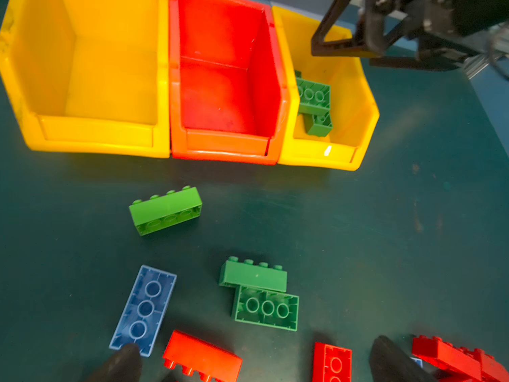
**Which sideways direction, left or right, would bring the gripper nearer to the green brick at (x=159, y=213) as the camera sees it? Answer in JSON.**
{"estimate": "left"}

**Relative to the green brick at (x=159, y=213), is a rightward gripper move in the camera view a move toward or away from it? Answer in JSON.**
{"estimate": "away from"}

